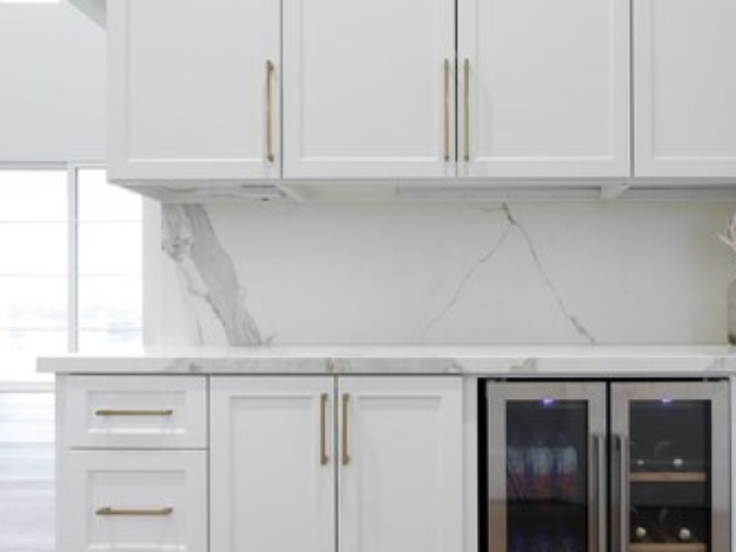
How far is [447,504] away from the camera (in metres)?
2.08

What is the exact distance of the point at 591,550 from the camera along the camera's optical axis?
2047 millimetres

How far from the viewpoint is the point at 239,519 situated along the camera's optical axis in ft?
7.09

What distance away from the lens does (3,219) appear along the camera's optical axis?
931 cm

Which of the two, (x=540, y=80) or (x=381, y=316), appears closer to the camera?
(x=540, y=80)

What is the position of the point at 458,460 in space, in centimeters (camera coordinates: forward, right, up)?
(208, 22, -44)

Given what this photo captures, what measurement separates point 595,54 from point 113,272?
7607 mm

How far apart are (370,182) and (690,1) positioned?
0.98 metres

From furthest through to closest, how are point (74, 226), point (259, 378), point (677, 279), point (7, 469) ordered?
point (74, 226) → point (7, 469) → point (677, 279) → point (259, 378)

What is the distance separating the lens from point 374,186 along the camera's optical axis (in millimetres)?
2512

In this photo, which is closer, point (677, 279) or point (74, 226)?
point (677, 279)

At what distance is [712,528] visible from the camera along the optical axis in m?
2.01

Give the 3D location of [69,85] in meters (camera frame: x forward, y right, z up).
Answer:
(9.10, -2.92, 1.90)

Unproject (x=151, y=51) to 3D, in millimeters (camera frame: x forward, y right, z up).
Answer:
(2383, -561, 592)

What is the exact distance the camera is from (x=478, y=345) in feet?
8.69

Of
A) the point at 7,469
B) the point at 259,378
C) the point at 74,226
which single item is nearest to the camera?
the point at 259,378

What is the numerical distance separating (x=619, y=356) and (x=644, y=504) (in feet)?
1.20

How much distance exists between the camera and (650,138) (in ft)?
7.23

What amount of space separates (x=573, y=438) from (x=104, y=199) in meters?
7.82

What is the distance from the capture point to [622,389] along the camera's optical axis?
2027 millimetres

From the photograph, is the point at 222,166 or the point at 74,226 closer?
the point at 222,166

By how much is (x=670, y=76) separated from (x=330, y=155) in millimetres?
925

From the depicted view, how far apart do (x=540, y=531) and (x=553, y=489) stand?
11cm
